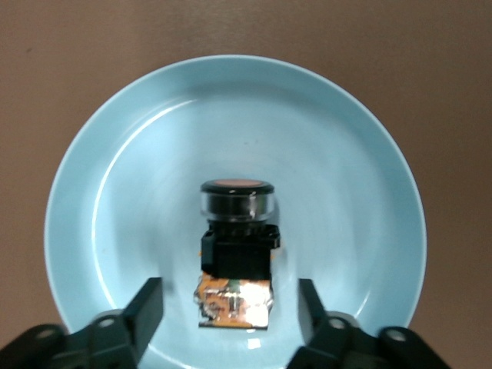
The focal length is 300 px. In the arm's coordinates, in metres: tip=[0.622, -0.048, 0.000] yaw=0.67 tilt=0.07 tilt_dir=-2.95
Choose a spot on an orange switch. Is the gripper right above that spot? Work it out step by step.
Orange switch: pixel (234, 250)
Spot straight below the gripper: (229, 300)
Offset right in the picture ≈ 0.006 m
Offset up in the picture ≈ 0.037 m
Picture right, in the arm's axes = (cos(yaw), sin(yaw)) = (cos(0.67), sin(0.67)) = (0.784, 0.621)
Picture up, in the arm's axes = (-sin(yaw), cos(yaw)) = (-0.621, 0.784)
Move = offset right · picture right + offset up · picture up = 0.006 · (0.784, 0.621) + 0.037 · (-0.621, 0.784) = (-0.018, 0.033) m
Goal = tip + move = (0.622, -0.048) + (-0.018, 0.033) = (0.604, -0.015) m
Length of the move = √((-0.018)² + 0.033²) = 0.038 m
Lined up (within 0.02 m)? 0.038 ≥ 0.02, so no
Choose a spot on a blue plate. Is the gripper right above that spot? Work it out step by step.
Blue plate: pixel (114, 193)
Spot straight below the gripper: (229, 300)
Offset right in the picture ≈ -0.059 m
Offset up in the picture ≈ 0.061 m
Picture right, in the arm's axes = (cos(yaw), sin(yaw)) = (cos(0.67), sin(0.67)) = (0.784, 0.621)
Picture up, in the arm's axes = (-sin(yaw), cos(yaw)) = (-0.621, 0.784)
Move = offset right · picture right + offset up · picture up = -0.059 · (0.784, 0.621) + 0.061 · (-0.621, 0.784) = (-0.084, 0.011) m
Goal = tip + move = (0.622, -0.048) + (-0.084, 0.011) = (0.538, -0.037) m
Length of the move = √((-0.084)² + 0.011²) = 0.085 m
Lined up (within 0.02 m)? 0.085 ≥ 0.02, so no
